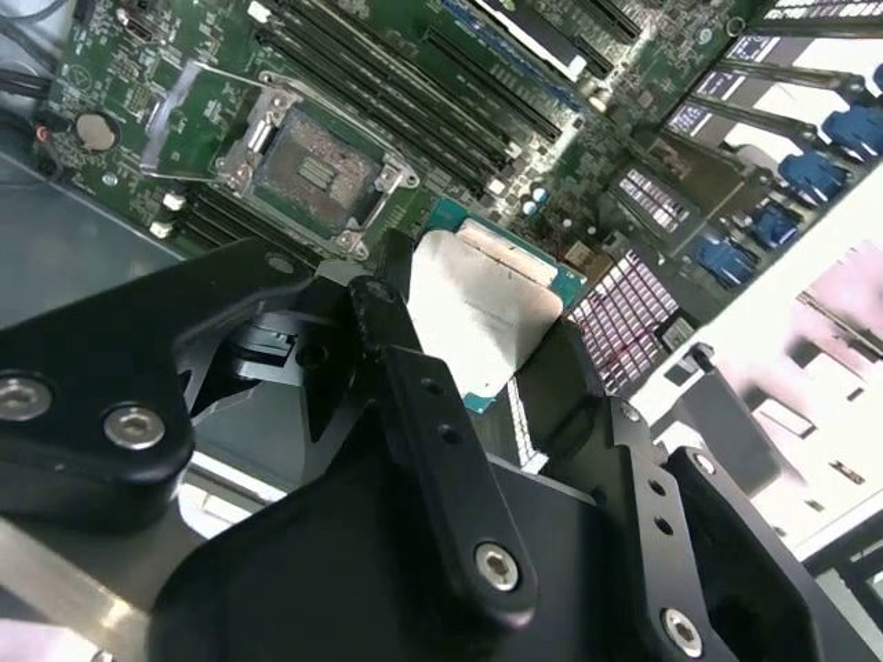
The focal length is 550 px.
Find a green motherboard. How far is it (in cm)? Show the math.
Pixel: (411, 106)
Opposite edges: (55, 135), (651, 135)
Span in the image = 651 - 55 = 596 px
Actual span ≈ 33.4 cm
Distance from the camera = focal length × actual span / span in the image = 550 × 33.4 / 596 = 30.8 cm
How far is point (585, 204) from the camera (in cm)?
32.9
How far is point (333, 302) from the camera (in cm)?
11.5
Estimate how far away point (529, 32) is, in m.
0.223
